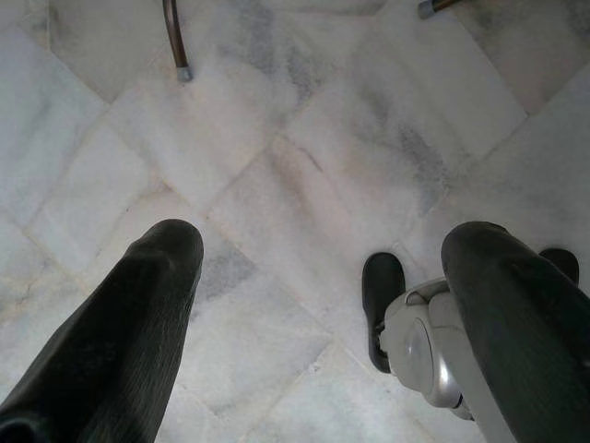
Distance of the point at (324, 359) from the lens? Roughly is fine. Say it as you would aloud.
Sixty-three centimetres.
Give the pixel coordinates of the pale tiled floor.
(277, 138)
